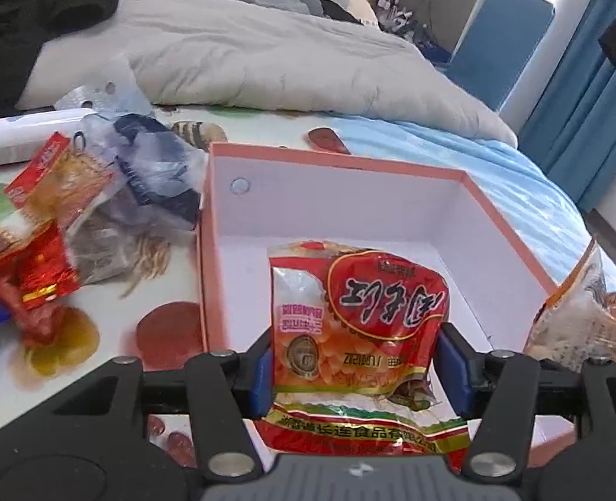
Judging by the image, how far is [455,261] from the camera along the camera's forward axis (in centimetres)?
51.5

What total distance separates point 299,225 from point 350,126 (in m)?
0.329

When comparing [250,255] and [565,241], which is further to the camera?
[565,241]

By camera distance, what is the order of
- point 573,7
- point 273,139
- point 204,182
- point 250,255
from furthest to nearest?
point 573,7 > point 273,139 > point 250,255 > point 204,182

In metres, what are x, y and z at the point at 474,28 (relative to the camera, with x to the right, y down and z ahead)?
(0.684, -0.938, 1.604)

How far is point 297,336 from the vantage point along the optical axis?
13.0 cm

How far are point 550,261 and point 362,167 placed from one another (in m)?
0.364

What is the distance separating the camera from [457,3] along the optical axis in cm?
165.8

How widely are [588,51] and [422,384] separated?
2385 millimetres

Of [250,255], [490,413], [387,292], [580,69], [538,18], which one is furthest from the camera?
[580,69]

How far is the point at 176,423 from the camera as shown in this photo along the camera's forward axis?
316 mm

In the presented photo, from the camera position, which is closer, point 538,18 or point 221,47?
point 221,47

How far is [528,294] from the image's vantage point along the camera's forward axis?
0.394m

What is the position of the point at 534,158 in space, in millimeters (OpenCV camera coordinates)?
(1237, -505, 2176)

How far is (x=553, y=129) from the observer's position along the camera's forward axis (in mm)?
2043

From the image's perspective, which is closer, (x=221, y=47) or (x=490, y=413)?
(x=490, y=413)

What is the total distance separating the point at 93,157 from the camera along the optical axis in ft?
1.387

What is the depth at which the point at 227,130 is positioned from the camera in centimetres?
65.5

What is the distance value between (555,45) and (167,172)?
2199 millimetres

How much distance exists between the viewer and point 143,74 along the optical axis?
61.6 cm

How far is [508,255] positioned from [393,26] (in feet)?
5.659

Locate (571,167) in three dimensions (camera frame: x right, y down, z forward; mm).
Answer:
(1350, -421, 1966)

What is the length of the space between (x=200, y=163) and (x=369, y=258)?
349 mm
